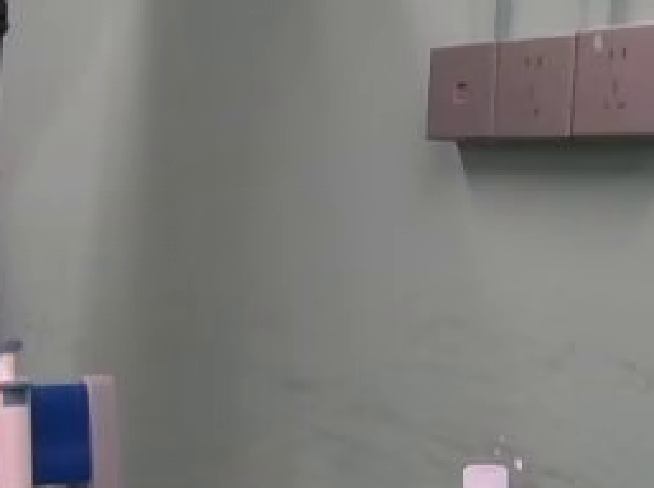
lens-to-spot at pixel (248, 184) distance - 124 centimetres
larger camera distance the spot at pixel (29, 303) or the spot at pixel (125, 385) - The spot at pixel (29, 303)
sensor-to-spot at pixel (286, 311) distance - 117 centimetres
how much farther the spot at pixel (36, 82) is than the spot at pixel (563, 364) - 93 centimetres
distance camera to the spot at pixel (248, 402) - 123 centimetres
